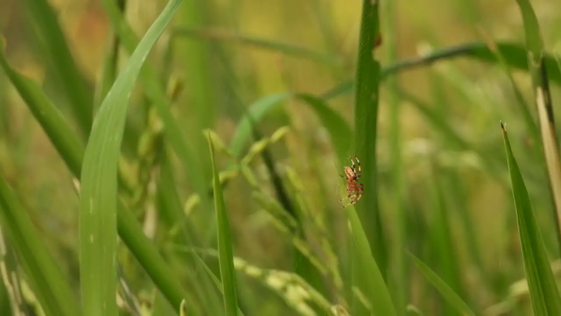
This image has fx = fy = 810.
> What's the distance from my viewpoint to the spider at (353, 183)?
Roughly 9.8in.
> Give me the longest visible dimension of the spider at (353, 183).
Roughly 0.6in.
